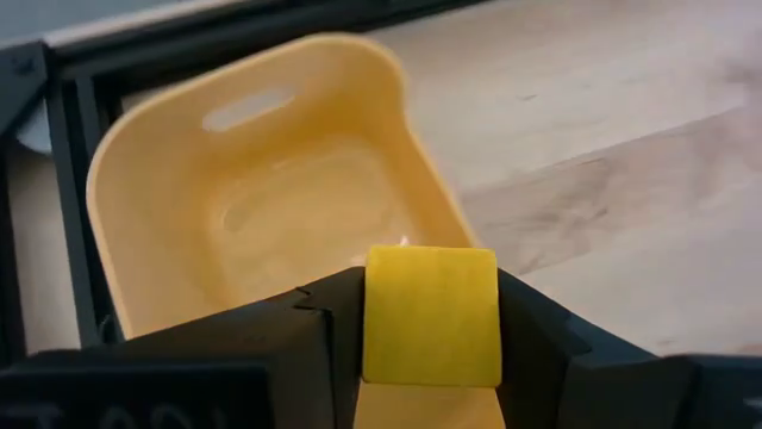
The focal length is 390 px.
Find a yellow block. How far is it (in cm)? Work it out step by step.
Location: (432, 314)
Opposite edges: (431, 385), (435, 248)
Apparent span = √((435 − 431)² + (385 − 248)²) = 137 px
Actual span ≈ 3.2 cm
Distance = focal length × actual span / apparent span = 390 × 3.2 / 137 = 9.1 cm
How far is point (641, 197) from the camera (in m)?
0.18
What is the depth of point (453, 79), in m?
0.19
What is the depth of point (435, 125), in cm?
18.4
